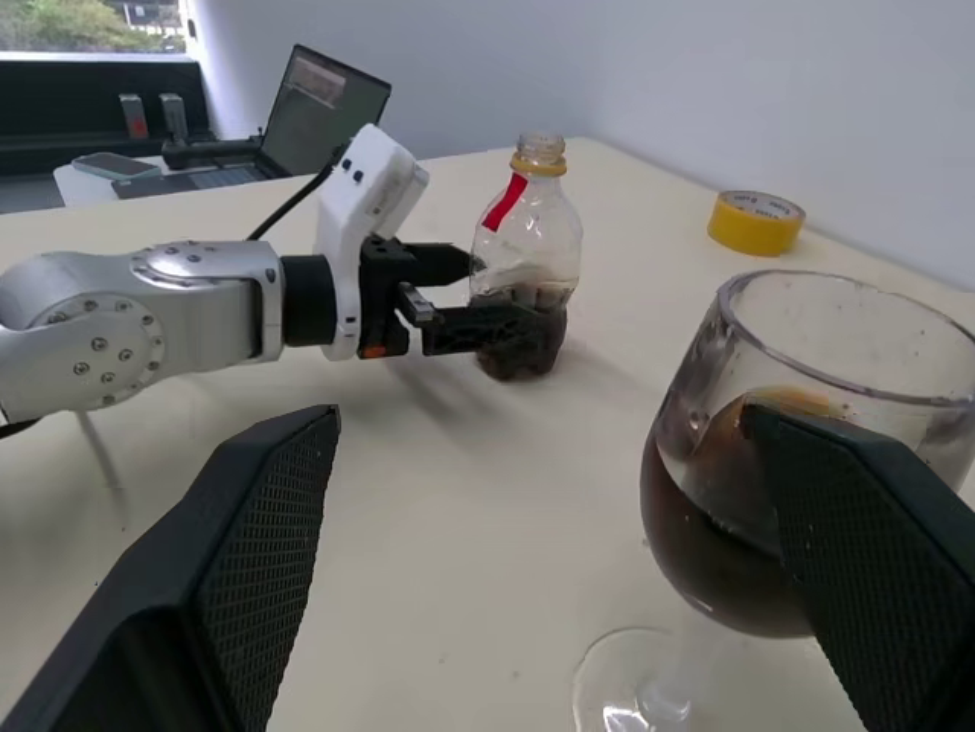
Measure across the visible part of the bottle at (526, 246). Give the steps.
Actual span ≈ 14.3 cm
Edge pixels: (515, 377), (536, 134)
Span in pixels = √((536 - 515)² + (377 - 134)²) = 244 px
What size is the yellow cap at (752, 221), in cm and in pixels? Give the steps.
Actual span ≈ 8.3 cm
Edge pixels: (715, 209), (796, 236)
Span in pixels = √((796 - 715)² + (236 - 209)²) = 85 px
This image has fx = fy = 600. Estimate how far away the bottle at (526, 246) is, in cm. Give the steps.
Depth = focal length × actual span / span in pixels = 600 × 14.3 / 244 = 35.2 cm
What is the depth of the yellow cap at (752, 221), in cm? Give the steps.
Depth = focal length × actual span / span in pixels = 600 × 8.3 / 85 = 58.6 cm
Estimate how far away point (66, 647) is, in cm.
5.4
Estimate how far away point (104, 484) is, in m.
0.288
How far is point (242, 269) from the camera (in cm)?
27.3
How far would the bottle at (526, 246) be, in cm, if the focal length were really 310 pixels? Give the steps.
Depth = focal length × actual span / span in pixels = 310 × 14.3 / 244 = 18.2 cm
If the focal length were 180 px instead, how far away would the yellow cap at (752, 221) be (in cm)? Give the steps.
Depth = focal length × actual span / span in pixels = 180 × 8.3 / 85 = 17.6 cm
